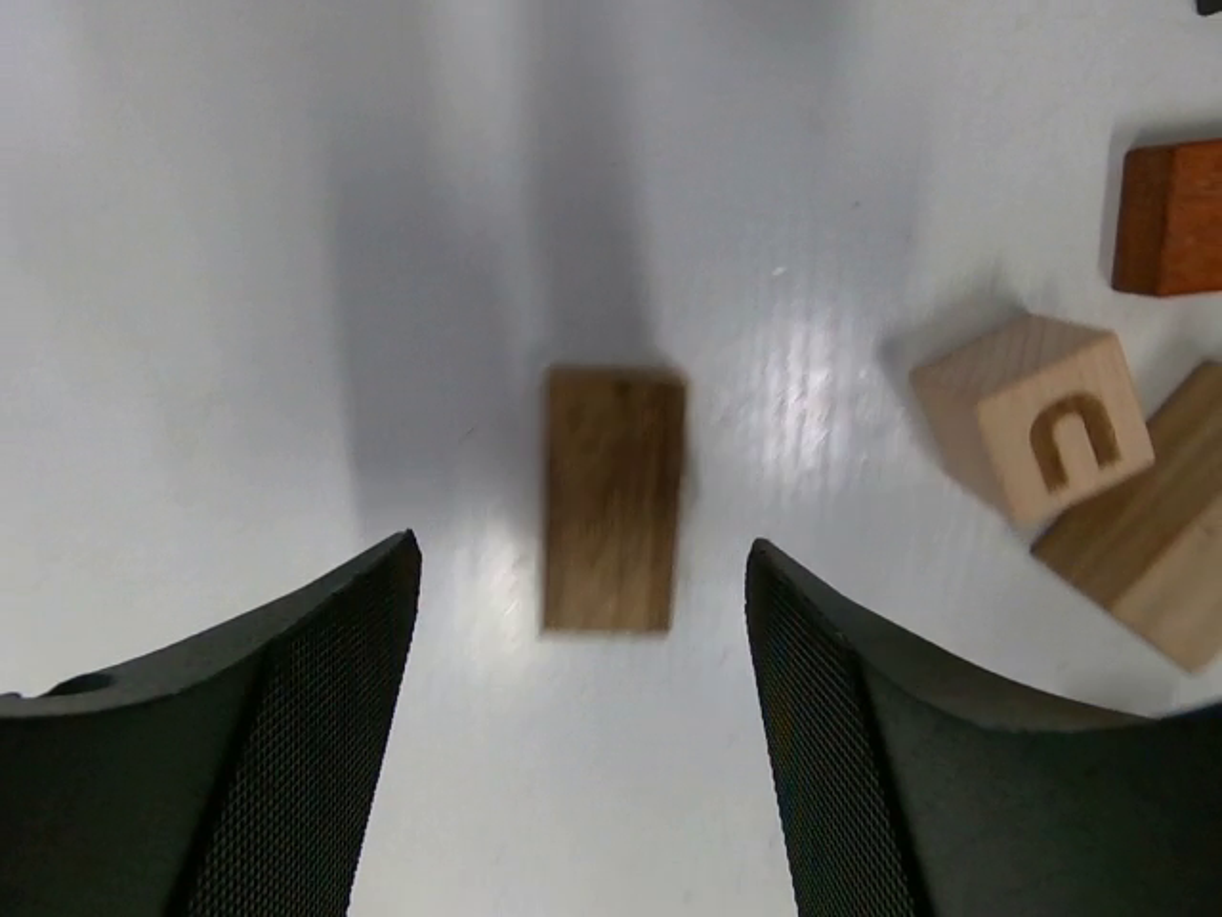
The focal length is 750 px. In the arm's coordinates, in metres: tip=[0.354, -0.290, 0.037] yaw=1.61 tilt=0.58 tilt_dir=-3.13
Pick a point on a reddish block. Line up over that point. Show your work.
Reddish block: at (1171, 214)
Where the gripper would land: (580, 530)
Offset right in the image: about 0.117 m
Offset up in the image: about 0.065 m
Image right, in the arm's axes = (cos(yaw), sin(yaw)) = (cos(1.61), sin(1.61)) = (-0.039, 0.999)
Image up, in the arm's axes = (-sin(yaw), cos(yaw)) = (-0.999, -0.039)
Move = offset right * image right + offset up * image up = 0.117 * (-0.039, 0.999) + 0.065 * (-0.999, -0.039) = (-0.069, 0.114) m
Goal = tip + move = (0.354, -0.290) + (-0.069, 0.114) = (0.285, -0.176) m
Length of the move = sqrt((-0.069)^2 + 0.114^2) = 0.133 m
Lined up to begin with (within 0.02 m)? 0.133 >= 0.02, so no
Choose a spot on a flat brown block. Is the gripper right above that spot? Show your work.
Flat brown block: at (611, 501)
Where the gripper would land: (580, 530)
Offset right in the image: about 0.006 m
Offset up in the image: about 0.006 m
Image right, in the arm's axes = (cos(yaw), sin(yaw)) = (cos(1.61), sin(1.61)) = (-0.039, 0.999)
Image up, in the arm's axes = (-sin(yaw), cos(yaw)) = (-0.999, -0.039)
Move = offset right * image right + offset up * image up = 0.006 * (-0.039, 0.999) + 0.006 * (-0.999, -0.039) = (-0.006, 0.006) m
Goal = tip + move = (0.354, -0.290) + (-0.006, 0.006) = (0.348, -0.284) m
Length of the move = sqrt((-0.006)^2 + 0.006^2) = 0.008 m
Lined up (within 0.02 m)? 0.008 < 0.02, so yes
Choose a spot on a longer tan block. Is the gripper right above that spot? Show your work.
Longer tan block: at (1146, 547)
Where the gripper would land: (580, 530)
Offset right in the image: about 0.119 m
Offset up in the image: about -0.002 m
Image right, in the arm's axes = (cos(yaw), sin(yaw)) = (cos(1.61), sin(1.61)) = (-0.039, 0.999)
Image up, in the arm's axes = (-sin(yaw), cos(yaw)) = (-0.999, -0.039)
Move = offset right * image right + offset up * image up = 0.119 * (-0.039, 0.999) + (-0.002) * (-0.999, -0.039) = (-0.003, 0.119) m
Goal = tip + move = (0.354, -0.290) + (-0.003, 0.119) = (0.351, -0.171) m
Length of the move = sqrt((-0.003)^2 + 0.119^2) = 0.119 m
Lined up (within 0.02 m)? 0.119 >= 0.02, so no
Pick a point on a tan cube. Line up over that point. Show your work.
Tan cube: at (1032, 415)
Where the gripper would land: (580, 530)
Offset right in the image: about 0.086 m
Offset up in the image: about 0.028 m
Image right, in the arm's axes = (cos(yaw), sin(yaw)) = (cos(1.61), sin(1.61)) = (-0.039, 0.999)
Image up, in the arm's axes = (-sin(yaw), cos(yaw)) = (-0.999, -0.039)
Move = offset right * image right + offset up * image up = 0.086 * (-0.039, 0.999) + 0.028 * (-0.999, -0.039) = (-0.031, 0.085) m
Goal = tip + move = (0.354, -0.290) + (-0.031, 0.085) = (0.323, -0.205) m
Length of the move = sqrt((-0.031)^2 + 0.085^2) = 0.090 m
Lined up to begin with (within 0.02 m)? 0.090 >= 0.02, so no
